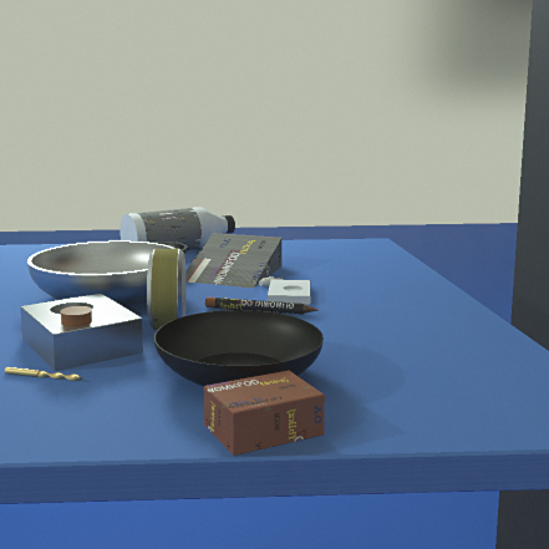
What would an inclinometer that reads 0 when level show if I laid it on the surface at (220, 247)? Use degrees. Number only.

19

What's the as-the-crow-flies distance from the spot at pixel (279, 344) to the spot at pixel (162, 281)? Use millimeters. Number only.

132

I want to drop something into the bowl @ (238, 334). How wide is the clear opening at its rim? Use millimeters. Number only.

144

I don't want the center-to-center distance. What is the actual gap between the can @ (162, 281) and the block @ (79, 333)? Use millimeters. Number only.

20

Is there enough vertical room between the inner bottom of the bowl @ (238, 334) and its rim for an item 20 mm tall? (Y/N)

Y

